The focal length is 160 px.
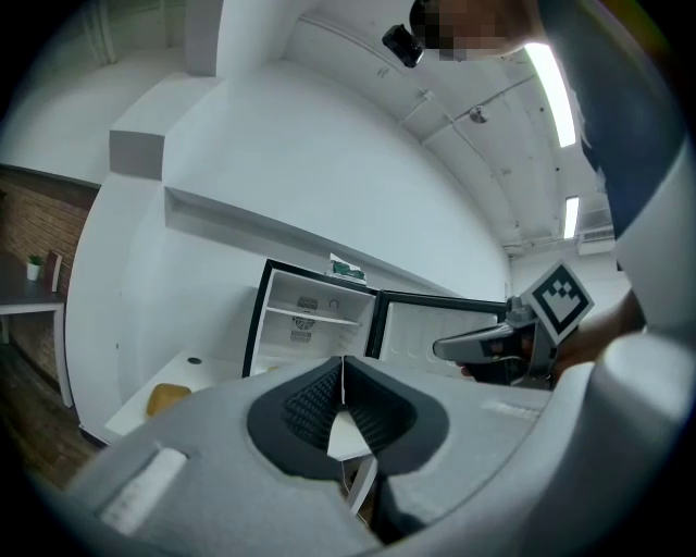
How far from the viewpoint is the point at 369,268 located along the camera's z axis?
113.1 centimetres

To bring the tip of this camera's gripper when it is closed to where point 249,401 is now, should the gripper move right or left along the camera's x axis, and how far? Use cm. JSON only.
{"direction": "left", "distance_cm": 4.8}

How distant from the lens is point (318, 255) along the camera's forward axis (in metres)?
0.967

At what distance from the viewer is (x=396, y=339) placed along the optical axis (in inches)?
20.40

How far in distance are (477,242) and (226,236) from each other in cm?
282.7

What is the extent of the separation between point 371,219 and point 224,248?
85.0 cm

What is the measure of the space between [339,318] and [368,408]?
69.8 centimetres

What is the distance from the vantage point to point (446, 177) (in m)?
1.706

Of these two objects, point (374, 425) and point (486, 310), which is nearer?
point (374, 425)

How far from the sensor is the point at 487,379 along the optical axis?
0.161 meters

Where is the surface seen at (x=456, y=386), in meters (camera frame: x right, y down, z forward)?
(0.051, 0.052, 0.060)

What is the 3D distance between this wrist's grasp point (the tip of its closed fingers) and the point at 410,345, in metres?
0.458

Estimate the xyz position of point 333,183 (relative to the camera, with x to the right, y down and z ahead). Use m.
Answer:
(-0.081, -0.542, 0.874)

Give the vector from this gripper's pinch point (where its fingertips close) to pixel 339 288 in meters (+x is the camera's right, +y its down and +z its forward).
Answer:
(-0.033, -0.012, 0.440)

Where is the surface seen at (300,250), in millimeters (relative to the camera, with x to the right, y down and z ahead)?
(-268, -150, 918)

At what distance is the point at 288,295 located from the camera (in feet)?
2.179

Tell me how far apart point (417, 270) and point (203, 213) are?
1.400 meters

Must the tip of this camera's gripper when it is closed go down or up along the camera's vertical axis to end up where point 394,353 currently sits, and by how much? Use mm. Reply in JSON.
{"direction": "down", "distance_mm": 203}

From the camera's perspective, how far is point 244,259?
0.767 meters

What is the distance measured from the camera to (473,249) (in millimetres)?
1855

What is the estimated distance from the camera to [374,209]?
101.2cm

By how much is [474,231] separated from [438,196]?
99.6cm

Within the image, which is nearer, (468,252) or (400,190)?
(400,190)

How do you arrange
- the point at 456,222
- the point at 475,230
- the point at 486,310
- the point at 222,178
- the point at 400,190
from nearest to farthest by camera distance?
the point at 486,310
the point at 222,178
the point at 400,190
the point at 456,222
the point at 475,230

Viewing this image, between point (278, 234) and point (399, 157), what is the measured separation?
125.6 cm

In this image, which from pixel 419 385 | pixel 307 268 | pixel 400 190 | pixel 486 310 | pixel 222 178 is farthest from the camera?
pixel 400 190

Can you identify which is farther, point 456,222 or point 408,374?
point 456,222
